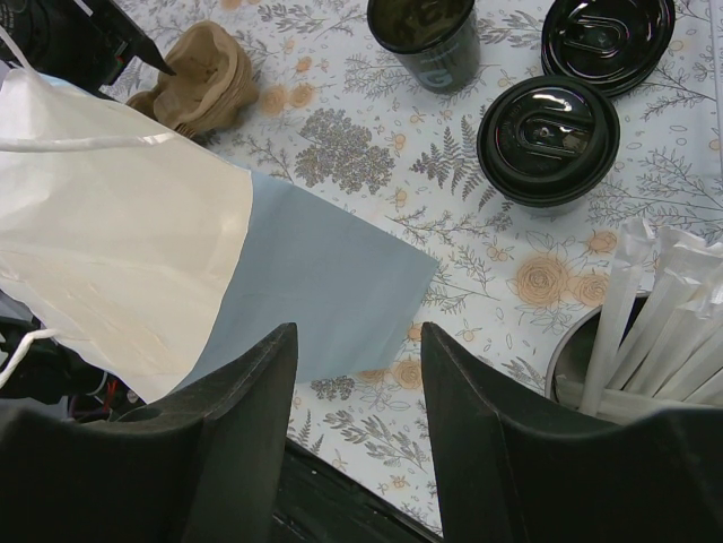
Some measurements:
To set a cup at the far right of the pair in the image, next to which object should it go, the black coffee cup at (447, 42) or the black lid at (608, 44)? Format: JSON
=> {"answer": "the black lid"}
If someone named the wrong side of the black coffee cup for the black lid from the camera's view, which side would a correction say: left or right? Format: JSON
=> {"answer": "right"}
